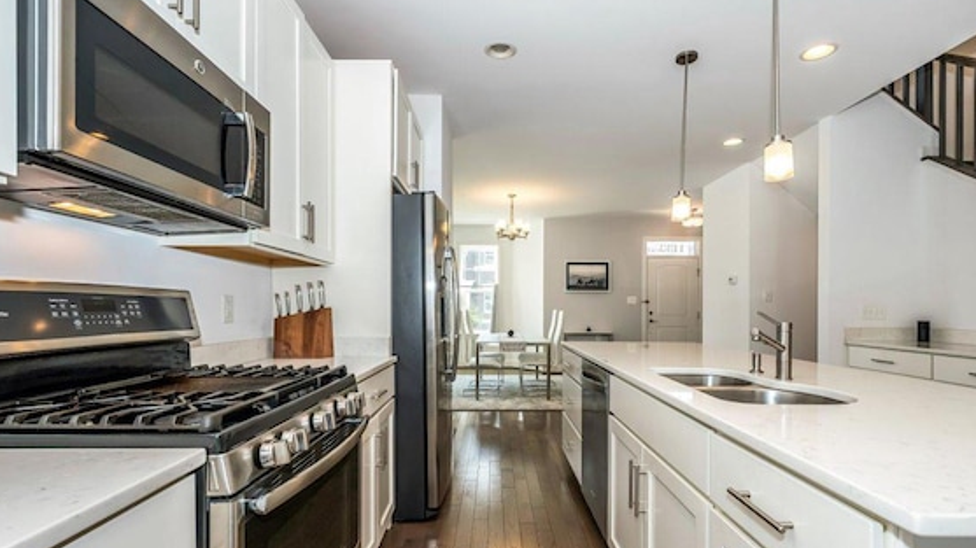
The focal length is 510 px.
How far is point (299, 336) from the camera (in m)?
2.36
